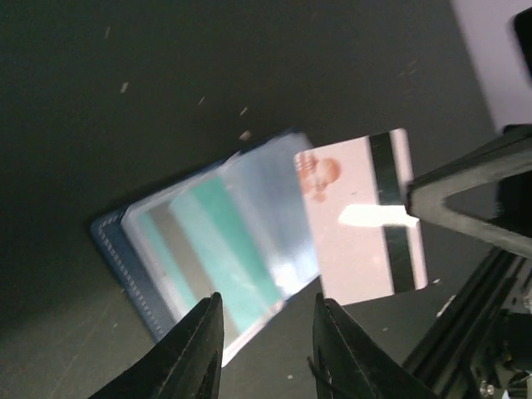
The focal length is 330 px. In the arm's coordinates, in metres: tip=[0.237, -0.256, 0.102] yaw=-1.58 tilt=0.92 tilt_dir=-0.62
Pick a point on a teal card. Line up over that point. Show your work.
Teal card: at (224, 241)
Where the gripper would land: (165, 304)
Offset right in the picture: about 0.030 m
Offset up in the picture: about 0.034 m
Picture right, in the arm's axes = (cos(yaw), sin(yaw)) = (cos(-1.58), sin(-1.58)) = (-0.009, -1.000)
Picture up, in the arm's axes = (-sin(yaw), cos(yaw)) = (1.000, -0.009)
Move = offset right * picture right + offset up * picture up = 0.030 * (-0.009, -1.000) + 0.034 * (1.000, -0.009) = (0.034, -0.030) m
Goal = tip + move = (0.237, -0.256) + (0.034, -0.030) = (0.271, -0.286) m
Length of the move = sqrt(0.034^2 + (-0.030)^2) = 0.045 m
Lined up already (within 0.02 m)? 0.045 >= 0.02, so no
